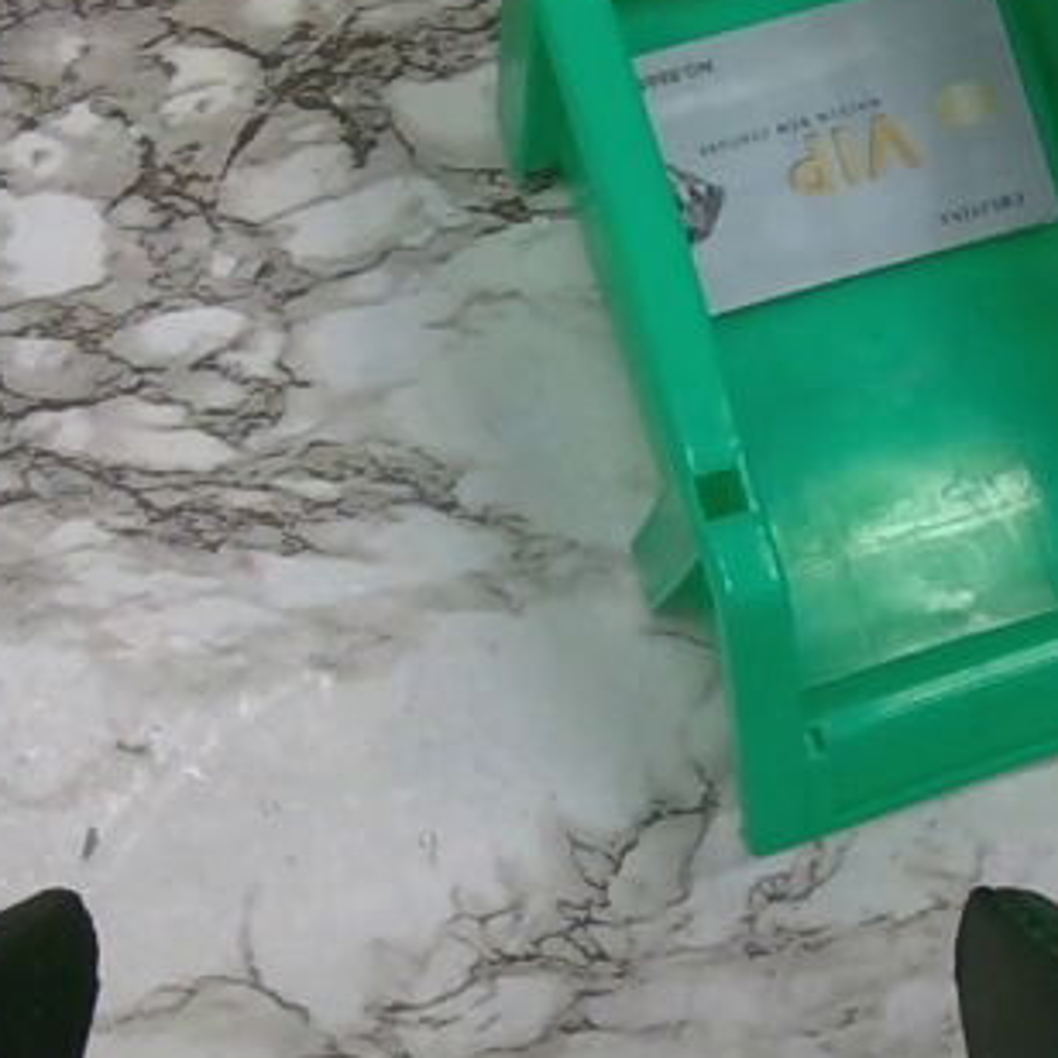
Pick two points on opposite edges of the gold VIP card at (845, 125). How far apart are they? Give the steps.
True size ≈ 5.4 cm
Edge pixels: (813, 11), (885, 266)
Size in pixels = √((885 - 813)² + (266 - 11)²) = 265 px
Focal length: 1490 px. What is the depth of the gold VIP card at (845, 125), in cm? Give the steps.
Distance = focal length · true size / size in pixels = 1490 · 5.4 / 265 = 30.4 cm
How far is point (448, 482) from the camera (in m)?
0.293
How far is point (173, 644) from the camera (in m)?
0.287
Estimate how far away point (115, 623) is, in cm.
28.7
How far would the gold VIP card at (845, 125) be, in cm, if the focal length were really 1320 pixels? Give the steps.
Distance = focal length · true size / size in pixels = 1320 · 5.4 / 265 = 26.9 cm
